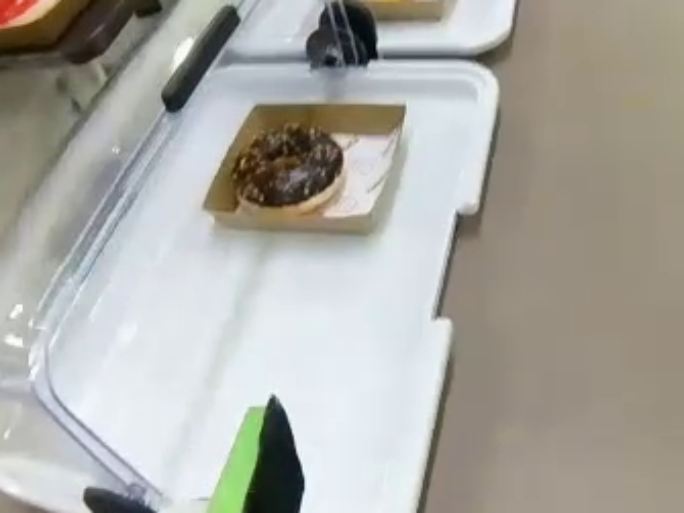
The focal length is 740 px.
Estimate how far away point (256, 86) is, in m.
0.70
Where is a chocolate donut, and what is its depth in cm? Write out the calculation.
Position in the image: (286, 166)
Opposite edges: (233, 182), (340, 147)
Size in the image = sqrt((340 - 233)^2 + (182 - 147)^2) = 113 px
Physical size: about 9.0 cm
Depth = focal length * physical size / size in the image = 740 * 9.0 / 113 = 58.9 cm
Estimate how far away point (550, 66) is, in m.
0.69
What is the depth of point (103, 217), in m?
0.34
